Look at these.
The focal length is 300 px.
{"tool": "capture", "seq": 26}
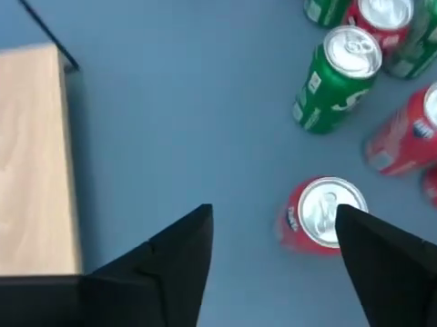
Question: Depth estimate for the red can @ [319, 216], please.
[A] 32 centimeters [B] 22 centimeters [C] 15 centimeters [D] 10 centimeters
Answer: B

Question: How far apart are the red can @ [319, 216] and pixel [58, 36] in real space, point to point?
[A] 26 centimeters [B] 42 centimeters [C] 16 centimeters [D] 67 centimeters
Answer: B

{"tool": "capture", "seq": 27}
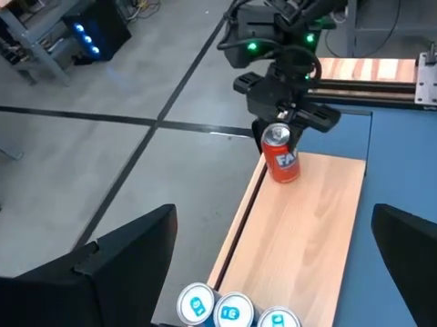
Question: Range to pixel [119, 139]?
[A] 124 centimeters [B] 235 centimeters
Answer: B

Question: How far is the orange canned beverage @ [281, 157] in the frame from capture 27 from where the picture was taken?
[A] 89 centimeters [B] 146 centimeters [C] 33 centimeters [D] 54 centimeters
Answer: D

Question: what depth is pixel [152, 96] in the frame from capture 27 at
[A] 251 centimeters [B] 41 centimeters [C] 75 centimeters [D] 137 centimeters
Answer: A

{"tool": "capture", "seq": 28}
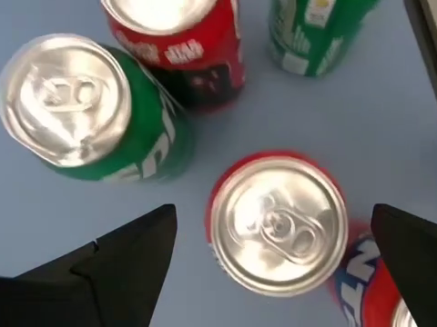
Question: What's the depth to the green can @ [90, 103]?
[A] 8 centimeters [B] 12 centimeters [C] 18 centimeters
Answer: B

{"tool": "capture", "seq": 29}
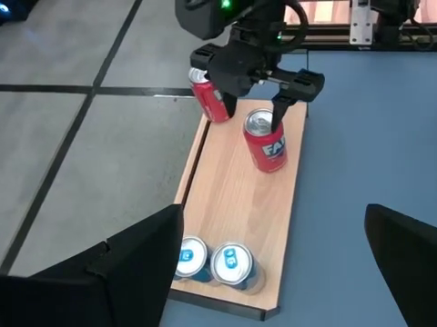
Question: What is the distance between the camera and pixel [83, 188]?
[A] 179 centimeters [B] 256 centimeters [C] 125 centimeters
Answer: A

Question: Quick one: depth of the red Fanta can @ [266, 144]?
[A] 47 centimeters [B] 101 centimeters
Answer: A

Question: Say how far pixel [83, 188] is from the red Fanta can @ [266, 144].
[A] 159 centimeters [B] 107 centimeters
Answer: A

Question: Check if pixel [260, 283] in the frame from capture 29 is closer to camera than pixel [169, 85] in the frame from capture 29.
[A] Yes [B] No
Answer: A

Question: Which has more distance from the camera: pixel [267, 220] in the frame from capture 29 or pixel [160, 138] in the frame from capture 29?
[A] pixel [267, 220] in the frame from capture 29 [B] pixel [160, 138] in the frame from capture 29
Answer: B

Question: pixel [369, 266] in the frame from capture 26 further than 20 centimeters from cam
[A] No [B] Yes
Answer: A

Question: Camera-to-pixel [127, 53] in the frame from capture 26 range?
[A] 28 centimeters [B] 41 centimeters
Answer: B

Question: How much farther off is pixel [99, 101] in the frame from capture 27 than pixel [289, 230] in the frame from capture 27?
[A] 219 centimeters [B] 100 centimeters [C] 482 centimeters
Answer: A

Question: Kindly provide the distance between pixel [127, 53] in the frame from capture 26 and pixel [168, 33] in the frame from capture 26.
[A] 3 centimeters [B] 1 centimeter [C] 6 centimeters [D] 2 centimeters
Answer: C

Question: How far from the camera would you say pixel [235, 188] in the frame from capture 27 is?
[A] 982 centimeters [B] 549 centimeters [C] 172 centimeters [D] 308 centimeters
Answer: C

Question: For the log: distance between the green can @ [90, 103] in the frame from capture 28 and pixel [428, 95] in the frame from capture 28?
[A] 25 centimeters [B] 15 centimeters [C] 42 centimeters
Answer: A

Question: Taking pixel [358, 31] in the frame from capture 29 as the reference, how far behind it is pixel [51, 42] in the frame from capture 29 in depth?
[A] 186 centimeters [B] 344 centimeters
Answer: A

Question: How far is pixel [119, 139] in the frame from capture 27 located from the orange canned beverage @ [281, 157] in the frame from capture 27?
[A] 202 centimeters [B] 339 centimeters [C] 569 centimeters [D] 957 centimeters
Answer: A

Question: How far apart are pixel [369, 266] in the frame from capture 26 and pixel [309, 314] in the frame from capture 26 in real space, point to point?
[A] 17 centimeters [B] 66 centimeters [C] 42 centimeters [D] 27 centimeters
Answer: D

